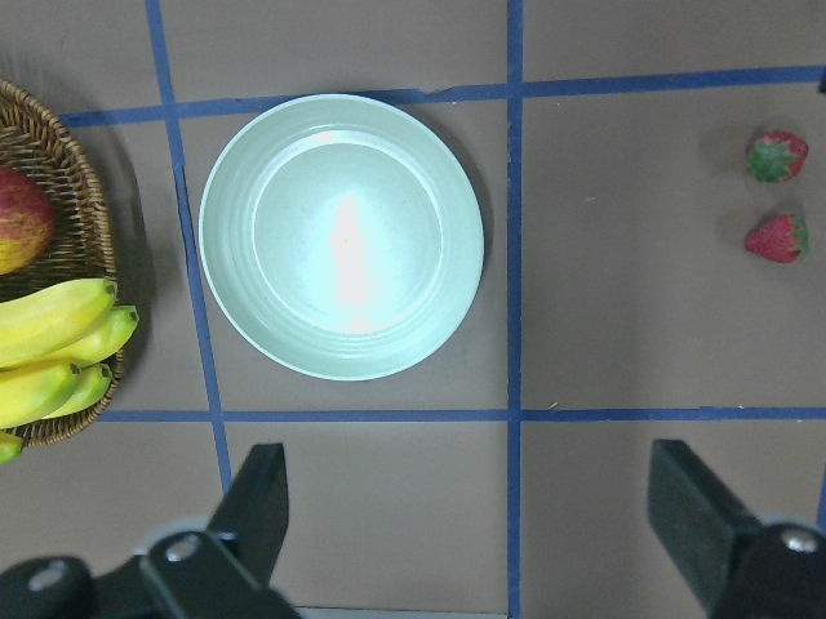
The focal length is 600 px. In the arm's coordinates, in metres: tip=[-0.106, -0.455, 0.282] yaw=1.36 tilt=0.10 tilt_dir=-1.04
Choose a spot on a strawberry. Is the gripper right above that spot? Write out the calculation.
Strawberry: pixel (776, 155)
Where the gripper would land: (476, 261)
Error right in the image ~ 0.186 m
Error up in the image ~ 0.066 m
Image right, in the arm's axes = (cos(yaw), sin(yaw)) = (cos(1.36), sin(1.36)) = (0.209, 0.978)
Image up, in the arm's axes = (-sin(yaw), cos(yaw)) = (-0.978, 0.209)
Move = error right * image right + error up * image up = 0.186 * (0.209, 0.978) + 0.066 * (-0.978, 0.209) = (-0.026, 0.196) m
Goal = tip + move = (-0.106, -0.455) + (-0.026, 0.196) = (-0.132, -0.259) m
Distance to move = sqrt((-0.026)**2 + 0.196**2) = 0.198 m
Lined up (within 0.02 m)? 0.198 >= 0.02, so no
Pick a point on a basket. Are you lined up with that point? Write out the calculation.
Basket: pixel (39, 147)
Where the gripper would land: (476, 261)
Error right in the image ~ -0.311 m
Error up in the image ~ 0.081 m
Image right, in the arm's axes = (cos(yaw), sin(yaw)) = (cos(1.36), sin(1.36)) = (0.209, 0.978)
Image up, in the arm's axes = (-sin(yaw), cos(yaw)) = (-0.978, 0.209)
Move = error right * image right + error up * image up = -0.311 * (0.209, 0.978) + 0.081 * (-0.978, 0.209) = (-0.144, -0.287) m
Goal = tip + move = (-0.106, -0.455) + (-0.144, -0.287) = (-0.250, -0.742) m
Distance to move = sqrt((-0.144)**2 + (-0.287)**2) = 0.321 m
Lined up (within 0.02 m)? 0.321 >= 0.02, so no
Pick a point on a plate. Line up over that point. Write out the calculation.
Plate: pixel (340, 222)
Where the gripper would land: (476, 261)
Error right in the image ~ -0.095 m
Error up in the image ~ 0.026 m
Image right, in the arm's axes = (cos(yaw), sin(yaw)) = (cos(1.36), sin(1.36)) = (0.209, 0.978)
Image up, in the arm's axes = (-sin(yaw), cos(yaw)) = (-0.978, 0.209)
Move = error right * image right + error up * image up = -0.095 * (0.209, 0.978) + 0.026 * (-0.978, 0.209) = (-0.045, -0.087) m
Goal = tip + move = (-0.106, -0.455) + (-0.045, -0.087) = (-0.151, -0.542) m
Distance to move = sqrt((-0.045)**2 + (-0.087)**2) = 0.098 m
Already lined up (within 0.02 m)? 0.098 >= 0.02, so no
